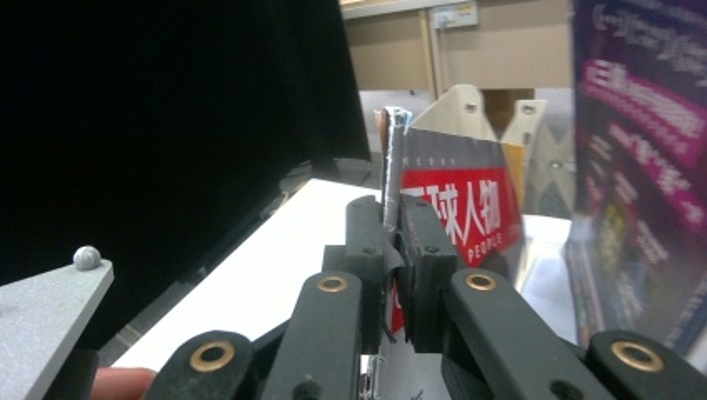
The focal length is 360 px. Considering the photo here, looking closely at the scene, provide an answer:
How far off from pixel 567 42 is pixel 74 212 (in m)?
1.64

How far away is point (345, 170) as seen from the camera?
68.09 inches

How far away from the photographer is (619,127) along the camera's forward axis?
0.21 metres

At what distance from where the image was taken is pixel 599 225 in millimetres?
254

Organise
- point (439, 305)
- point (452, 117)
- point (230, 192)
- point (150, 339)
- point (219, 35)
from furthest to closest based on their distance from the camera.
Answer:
point (230, 192) → point (219, 35) → point (150, 339) → point (452, 117) → point (439, 305)

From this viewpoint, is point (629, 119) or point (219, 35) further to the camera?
point (219, 35)

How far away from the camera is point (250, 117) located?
143.5cm

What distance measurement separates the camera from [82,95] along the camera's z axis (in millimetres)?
934

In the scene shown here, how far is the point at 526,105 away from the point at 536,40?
123.4 centimetres

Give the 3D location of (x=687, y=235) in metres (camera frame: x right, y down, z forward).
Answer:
(0.134, 0.014, 0.144)

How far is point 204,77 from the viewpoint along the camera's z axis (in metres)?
1.23

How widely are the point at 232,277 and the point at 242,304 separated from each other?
54 mm

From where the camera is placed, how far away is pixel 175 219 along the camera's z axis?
121.9 centimetres

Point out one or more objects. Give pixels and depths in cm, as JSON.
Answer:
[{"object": "purple book cover", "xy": [634, 167], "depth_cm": 19.5}]

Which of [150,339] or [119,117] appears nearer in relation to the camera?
[150,339]

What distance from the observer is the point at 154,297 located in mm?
1194

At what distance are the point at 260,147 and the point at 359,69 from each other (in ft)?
2.07

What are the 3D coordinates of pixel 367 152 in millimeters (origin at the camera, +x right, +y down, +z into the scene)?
(64, -212, 1606)
